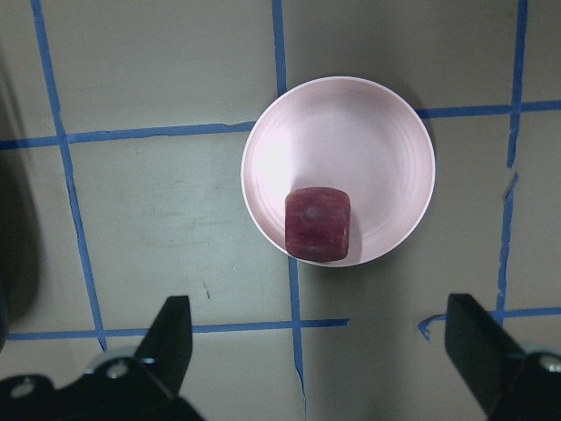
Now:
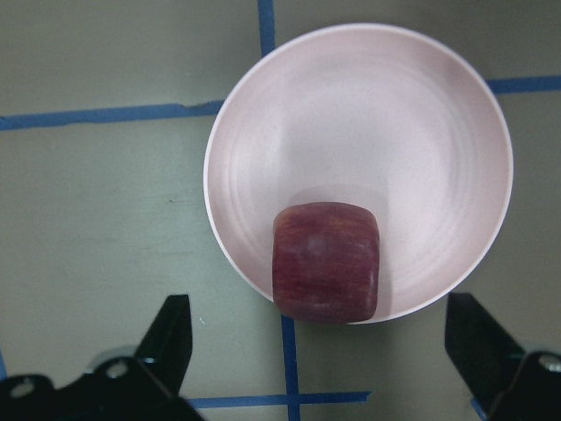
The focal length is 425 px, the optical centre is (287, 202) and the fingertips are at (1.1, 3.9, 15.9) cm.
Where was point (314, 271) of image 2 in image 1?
[310, 226]
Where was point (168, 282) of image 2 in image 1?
[213, 242]
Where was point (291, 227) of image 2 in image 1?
[296, 201]
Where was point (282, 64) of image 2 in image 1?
[291, 99]
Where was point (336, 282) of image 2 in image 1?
[323, 232]
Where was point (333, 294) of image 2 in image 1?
[322, 239]
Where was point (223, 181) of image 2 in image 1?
[253, 174]
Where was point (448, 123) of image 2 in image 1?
[396, 137]
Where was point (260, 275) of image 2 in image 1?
[275, 235]
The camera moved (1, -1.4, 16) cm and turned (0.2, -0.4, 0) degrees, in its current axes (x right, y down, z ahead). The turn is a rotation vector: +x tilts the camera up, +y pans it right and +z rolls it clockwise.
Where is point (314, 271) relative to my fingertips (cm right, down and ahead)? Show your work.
In image 1: (310, 226)
Lens distortion: small
With the camera's turn undone = (310, 226) rotated by (-0.2, 0.4, 0) degrees = (313, 227)
Parallax in y = 227 - 271 = -44 px
Pixels from centre = 227 - 202 = 25 px
Depth = (focal length * move down - pixels from centre * move ahead) / parallax = (425 * (-1.4) - 25 * 16) / (-44) = (-595 - 400) / (-44) = -995 / (-44) = 22.6 cm
Right of the camera = (x - centre x) * depth / focal length = (314 - 287) * 22.6 / 425 = 1.4 cm
Down from the camera = (y - centre y) * depth / focal length = (271 - 202) * 22.6 / 425 = 3.7 cm
Offset = (right, down, depth) - fingertips = (1.4, 3.7, 22.6) - (1.1, 3.9, 15.9) = (0.3, -0.2, 6.7) cm
Between the fingers? no
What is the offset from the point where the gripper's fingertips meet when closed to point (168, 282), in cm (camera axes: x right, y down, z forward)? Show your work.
In image 1: (213, 242)
Lens distortion: small
With the camera's turn undone = (213, 242) rotated by (-0.2, 0.4, 0) degrees = (216, 243)
Parallax in x = 216 - 168 = 48 px
Pixels from centre = 216 - 287 = -71 px
Depth = (focal length * move right - pixels from centre * move ahead) / parallax = (425 * 1 - (-71) * 16) / 48 = (425 - (-1136)) / 48 = 1561 / 48 = 32.5 cm
Right of the camera = (x - centre x) * depth / focal length = (168 - 287) * 32.5 / 425 = -9.1 cm
Down from the camera = (y - centre y) * depth / focal length = (282 - 202) * 32.5 / 425 = 6.1 cm
Offset = (right, down, depth) - fingertips = (-9.1, 6.1, 32.5) - (1.1, 3.9, 15.9) = (-10.2, 2.2, 16.6) cm
Between the fingers? no
